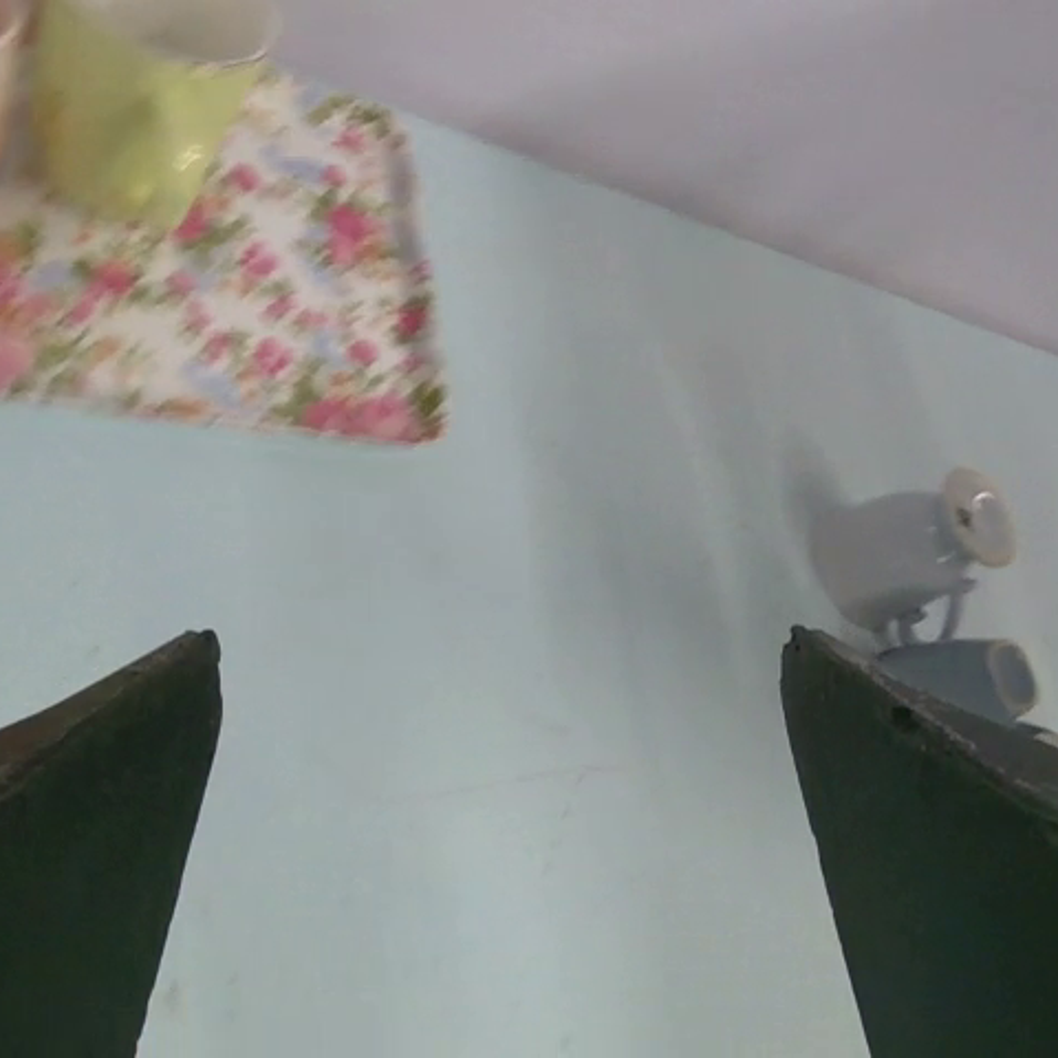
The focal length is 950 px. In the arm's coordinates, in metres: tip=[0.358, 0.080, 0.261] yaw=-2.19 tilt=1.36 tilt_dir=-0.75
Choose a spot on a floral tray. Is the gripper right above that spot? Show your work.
Floral tray: pixel (247, 318)
Going straight down, the gripper lands at: (151, 846)
Gap right in the image ~ 0.004 m
Gap up in the image ~ 0.240 m
Image right, in the arm's axes = (cos(yaw), sin(yaw)) = (cos(-2.19), sin(-2.19)) = (-0.580, -0.814)
Image up, in the arm's axes = (-sin(yaw), cos(yaw)) = (0.814, -0.580)
Move = gap right * image right + gap up * image up = 0.004 * (-0.580, -0.814) + 0.240 * (0.814, -0.580) = (0.193, -0.142) m
Target = tip + move = (0.358, 0.080) + (0.193, -0.142) = (0.551, -0.062) m
Length of the move = sqrt(0.193**2 + (-0.142)**2) = 0.240 m
Lined up (within 0.02 m)? 0.240 >= 0.02, so no
